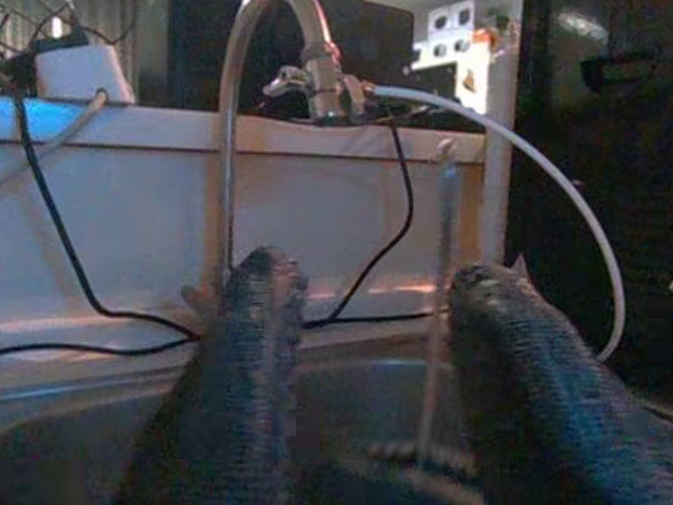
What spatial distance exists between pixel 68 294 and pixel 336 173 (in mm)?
306

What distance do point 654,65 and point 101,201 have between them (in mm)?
502

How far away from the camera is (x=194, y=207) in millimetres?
580

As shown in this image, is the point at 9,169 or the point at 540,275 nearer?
the point at 9,169

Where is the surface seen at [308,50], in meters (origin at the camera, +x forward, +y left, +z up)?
(0.391, 0.019, 0.135)

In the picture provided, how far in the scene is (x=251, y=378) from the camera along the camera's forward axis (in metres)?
0.07

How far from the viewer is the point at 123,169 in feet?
1.77

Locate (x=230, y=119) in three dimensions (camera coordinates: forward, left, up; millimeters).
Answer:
(530, 96, 120)

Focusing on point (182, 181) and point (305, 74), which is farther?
point (182, 181)

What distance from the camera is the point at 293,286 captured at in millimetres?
89

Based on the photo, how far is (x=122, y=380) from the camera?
1.691 feet

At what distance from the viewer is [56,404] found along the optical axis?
0.47 meters

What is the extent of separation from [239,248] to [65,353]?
197mm

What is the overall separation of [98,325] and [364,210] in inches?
12.40

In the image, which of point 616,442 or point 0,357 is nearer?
point 616,442

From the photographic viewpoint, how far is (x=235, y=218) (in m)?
0.61

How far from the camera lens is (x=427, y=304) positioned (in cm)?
74.3
